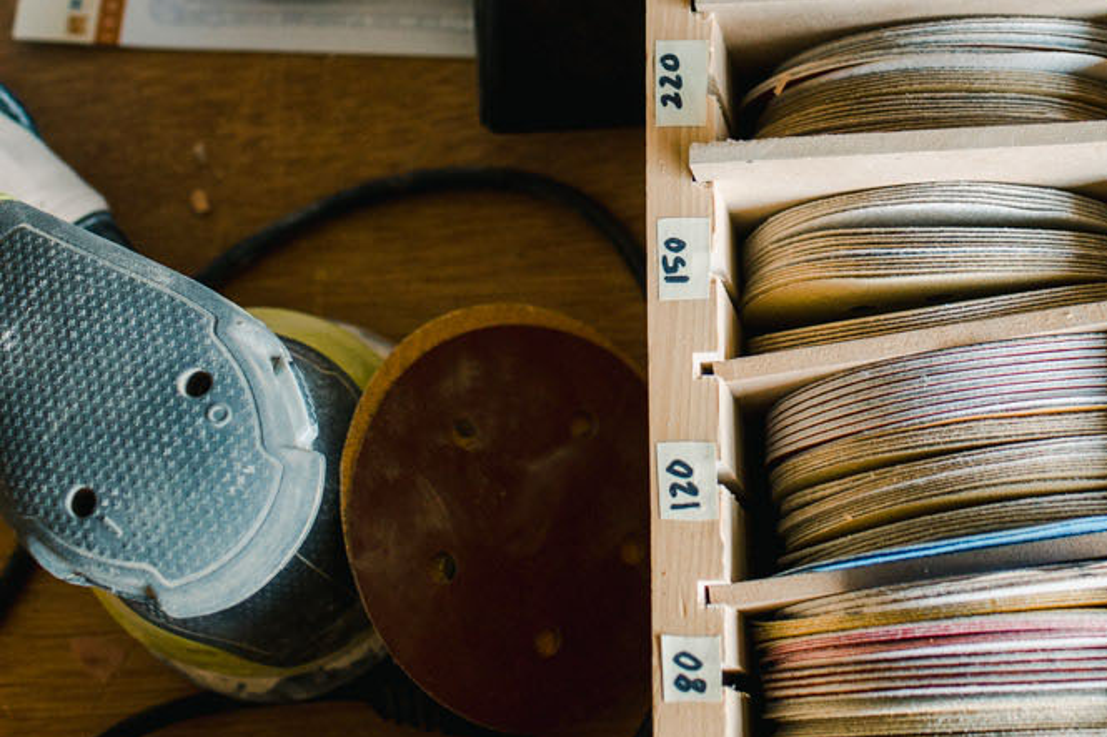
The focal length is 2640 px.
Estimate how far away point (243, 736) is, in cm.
82.9
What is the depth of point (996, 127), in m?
0.733
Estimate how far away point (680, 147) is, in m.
0.740
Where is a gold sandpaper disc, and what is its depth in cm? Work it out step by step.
Location: (506, 516)
Opposite edges: (480, 310), (528, 731)
Span in pixels = √((528 − 480)² + (731 − 310)²) = 424 px
Physical span ≈ 12.5 cm
Distance from the camera = focal length × physical span ÷ span in pixels = 2640 × 12.5 ÷ 424 = 77.8 cm
